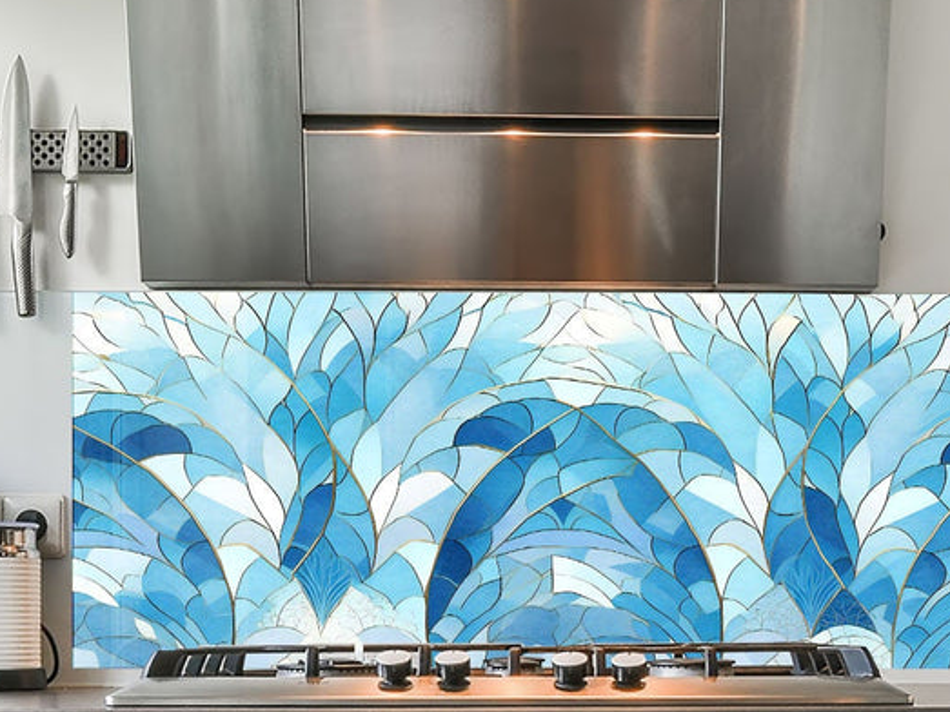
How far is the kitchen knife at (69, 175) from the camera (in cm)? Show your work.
Edges: (73, 109), (66, 259)
Actual size across the view ≈ 20.2 cm
Apparent size = √((73 - 66)² + (259 - 109)²) = 150 px
Focal length ≈ 1510 px
Distance from the camera = focal length × actual size / apparent size = 1510 × 20.2 / 150 = 203.3 cm
